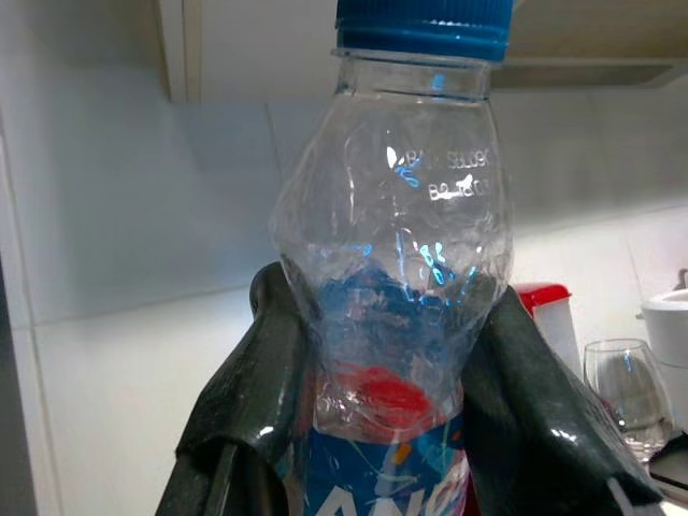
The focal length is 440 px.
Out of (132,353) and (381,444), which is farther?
(132,353)

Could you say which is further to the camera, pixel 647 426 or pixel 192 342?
pixel 647 426

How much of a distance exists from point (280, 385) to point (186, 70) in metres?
0.428

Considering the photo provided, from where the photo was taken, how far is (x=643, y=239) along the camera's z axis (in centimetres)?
78.0

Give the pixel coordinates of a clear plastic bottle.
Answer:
[392,214]

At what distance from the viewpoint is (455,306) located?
0.071m

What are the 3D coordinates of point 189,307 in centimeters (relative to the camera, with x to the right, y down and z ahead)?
(-16.7, 5.3, 47.3)

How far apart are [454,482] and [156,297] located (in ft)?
1.441

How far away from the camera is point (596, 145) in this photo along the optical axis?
0.782 metres

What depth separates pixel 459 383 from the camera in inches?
2.96

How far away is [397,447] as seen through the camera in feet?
0.242

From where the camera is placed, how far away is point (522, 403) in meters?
0.060

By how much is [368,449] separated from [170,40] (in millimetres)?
389

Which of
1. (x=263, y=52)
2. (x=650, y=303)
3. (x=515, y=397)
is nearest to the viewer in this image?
(x=515, y=397)

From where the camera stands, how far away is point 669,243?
2.631 feet

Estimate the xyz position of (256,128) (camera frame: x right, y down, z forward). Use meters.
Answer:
(-0.104, -0.152, 0.517)

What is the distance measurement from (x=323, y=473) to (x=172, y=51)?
1.310ft

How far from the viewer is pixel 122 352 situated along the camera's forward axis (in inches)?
17.50
